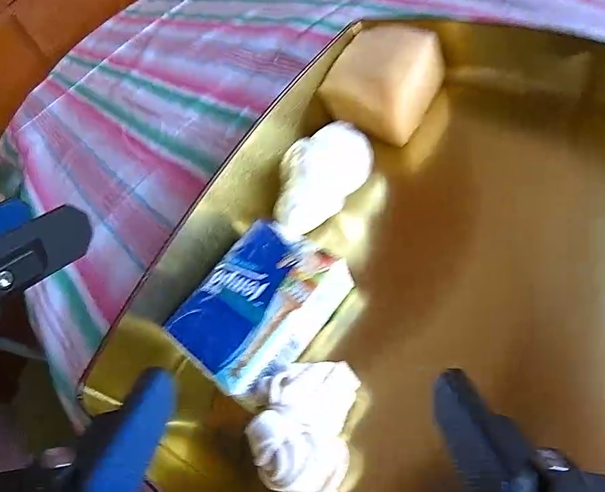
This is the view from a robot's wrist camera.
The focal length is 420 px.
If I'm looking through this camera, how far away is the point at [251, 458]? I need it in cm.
16.6 centimeters
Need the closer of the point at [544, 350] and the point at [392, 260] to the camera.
the point at [544, 350]
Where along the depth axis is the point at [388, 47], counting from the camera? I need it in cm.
22.5 centimeters
